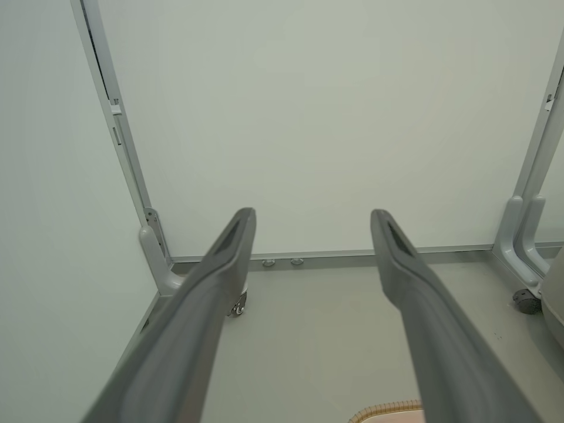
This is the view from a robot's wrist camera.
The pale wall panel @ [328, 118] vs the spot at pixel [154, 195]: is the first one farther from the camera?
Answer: Nope.
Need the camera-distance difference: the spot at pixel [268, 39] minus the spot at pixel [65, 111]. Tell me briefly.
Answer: 121 millimeters behind.
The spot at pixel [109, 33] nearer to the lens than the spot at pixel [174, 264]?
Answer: Yep.
